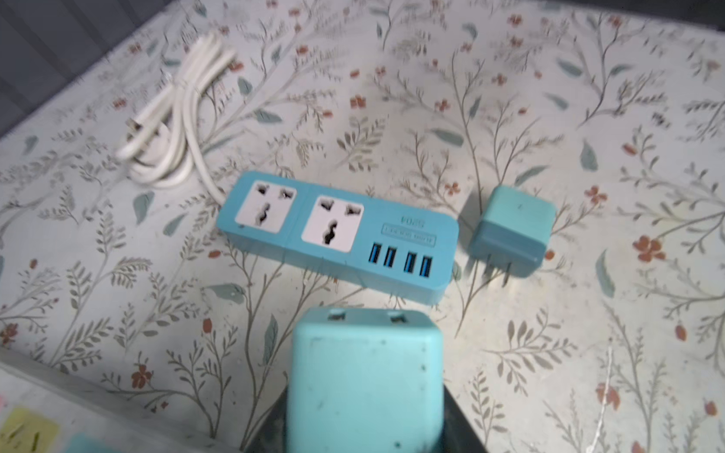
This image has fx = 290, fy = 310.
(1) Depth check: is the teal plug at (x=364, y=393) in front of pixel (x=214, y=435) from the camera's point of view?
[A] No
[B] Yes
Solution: B
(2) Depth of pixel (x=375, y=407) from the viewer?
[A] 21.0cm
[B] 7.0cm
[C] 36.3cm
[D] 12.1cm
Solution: B
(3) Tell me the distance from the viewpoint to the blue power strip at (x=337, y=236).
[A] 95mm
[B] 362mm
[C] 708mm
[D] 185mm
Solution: D
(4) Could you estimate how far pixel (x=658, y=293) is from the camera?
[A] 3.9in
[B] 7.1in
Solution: B
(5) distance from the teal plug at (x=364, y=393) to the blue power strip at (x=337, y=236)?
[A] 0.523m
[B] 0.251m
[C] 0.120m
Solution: C
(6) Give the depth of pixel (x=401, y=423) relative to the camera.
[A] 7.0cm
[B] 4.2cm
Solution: A
